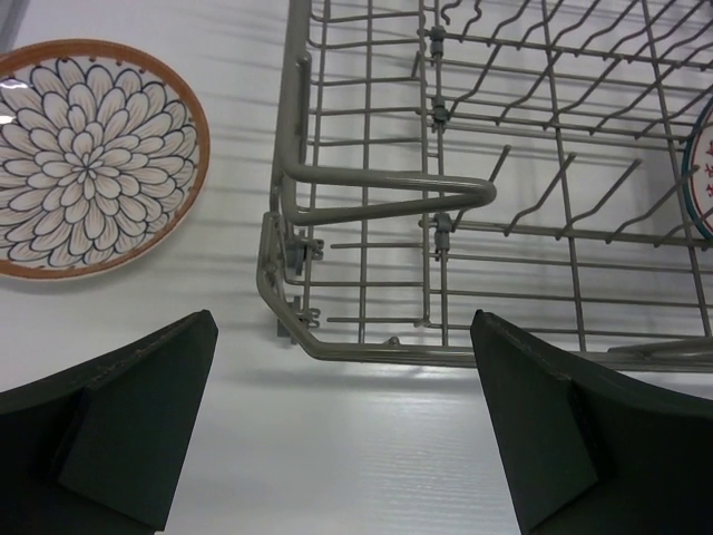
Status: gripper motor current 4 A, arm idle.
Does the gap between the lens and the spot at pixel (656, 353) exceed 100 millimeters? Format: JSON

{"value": true}

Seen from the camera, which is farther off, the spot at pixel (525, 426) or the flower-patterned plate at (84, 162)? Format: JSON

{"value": "flower-patterned plate at (84, 162)"}

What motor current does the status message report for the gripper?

4 A

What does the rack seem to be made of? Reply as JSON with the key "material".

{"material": "metal wire, possibly coated"}

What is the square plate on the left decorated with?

The plate on the left is round, not square, and it has a flower petal pattern.

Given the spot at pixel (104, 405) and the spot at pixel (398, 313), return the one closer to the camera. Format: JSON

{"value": "spot at pixel (104, 405)"}

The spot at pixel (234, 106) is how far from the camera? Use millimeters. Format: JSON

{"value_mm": 388}

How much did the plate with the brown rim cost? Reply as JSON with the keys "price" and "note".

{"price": null, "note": "The price can't be told from the photo."}

